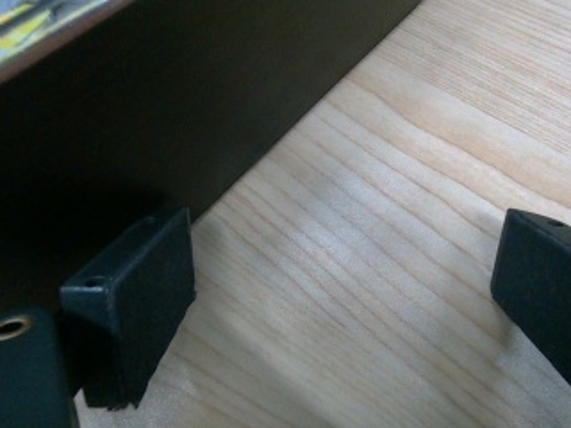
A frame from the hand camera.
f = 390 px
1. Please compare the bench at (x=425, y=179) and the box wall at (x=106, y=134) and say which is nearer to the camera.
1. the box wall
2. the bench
1
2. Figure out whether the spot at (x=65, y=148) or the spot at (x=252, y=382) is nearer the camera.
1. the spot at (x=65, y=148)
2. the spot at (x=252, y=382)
1
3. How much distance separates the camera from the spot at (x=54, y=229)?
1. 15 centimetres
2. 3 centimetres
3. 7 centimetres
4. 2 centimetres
3
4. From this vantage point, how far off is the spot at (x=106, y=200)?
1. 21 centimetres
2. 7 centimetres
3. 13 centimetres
2
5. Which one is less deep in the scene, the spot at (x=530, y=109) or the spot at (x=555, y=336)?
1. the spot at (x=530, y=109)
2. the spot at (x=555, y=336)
2
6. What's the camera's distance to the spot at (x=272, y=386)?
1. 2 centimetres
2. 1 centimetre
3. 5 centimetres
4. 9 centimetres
4
